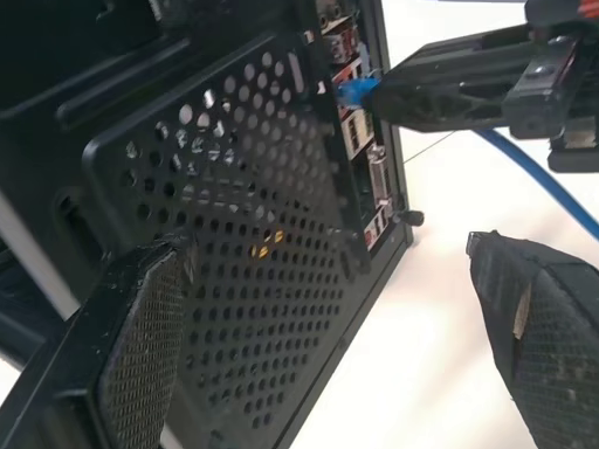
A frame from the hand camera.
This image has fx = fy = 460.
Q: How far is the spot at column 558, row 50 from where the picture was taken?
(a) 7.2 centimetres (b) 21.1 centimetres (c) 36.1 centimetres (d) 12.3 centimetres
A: d
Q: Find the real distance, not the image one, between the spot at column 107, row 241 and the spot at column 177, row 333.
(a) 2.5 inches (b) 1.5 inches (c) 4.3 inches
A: b
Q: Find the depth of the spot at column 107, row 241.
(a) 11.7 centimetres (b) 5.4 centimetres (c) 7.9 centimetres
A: a
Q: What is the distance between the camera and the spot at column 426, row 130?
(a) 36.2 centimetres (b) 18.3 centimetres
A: b
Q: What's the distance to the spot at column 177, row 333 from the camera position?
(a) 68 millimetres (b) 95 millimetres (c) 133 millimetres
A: b
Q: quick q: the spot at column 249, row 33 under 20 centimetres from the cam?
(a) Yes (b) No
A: a
